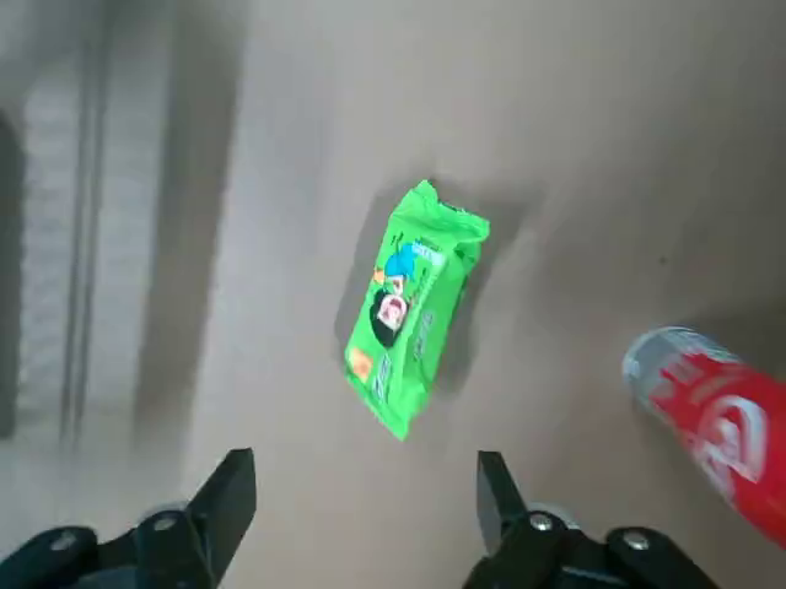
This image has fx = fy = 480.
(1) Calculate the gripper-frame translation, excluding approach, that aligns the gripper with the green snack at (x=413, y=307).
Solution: Right by 0.7 in, then up by 1.6 in.
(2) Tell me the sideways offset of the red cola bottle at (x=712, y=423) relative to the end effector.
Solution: Right by 5.7 in.
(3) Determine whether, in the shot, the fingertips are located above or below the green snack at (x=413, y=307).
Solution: Below.
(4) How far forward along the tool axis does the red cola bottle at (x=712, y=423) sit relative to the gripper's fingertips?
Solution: 1.8 in.
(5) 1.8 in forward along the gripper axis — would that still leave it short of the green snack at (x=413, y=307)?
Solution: Yes.
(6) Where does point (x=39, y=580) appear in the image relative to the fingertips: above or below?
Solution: Below.
